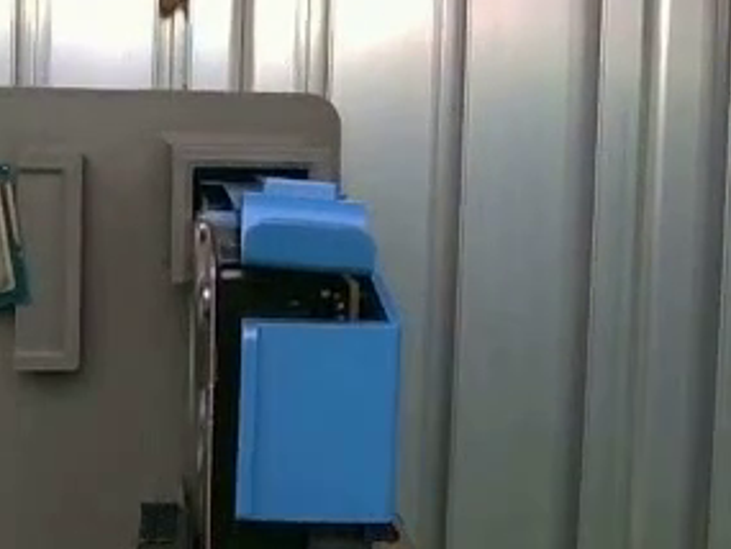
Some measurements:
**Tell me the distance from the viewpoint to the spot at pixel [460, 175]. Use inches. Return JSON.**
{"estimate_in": 11.9}

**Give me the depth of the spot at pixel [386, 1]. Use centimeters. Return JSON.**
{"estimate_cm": 28.9}

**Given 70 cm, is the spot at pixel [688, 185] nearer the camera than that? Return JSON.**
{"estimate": true}

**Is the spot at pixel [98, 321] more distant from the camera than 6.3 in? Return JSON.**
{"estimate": true}

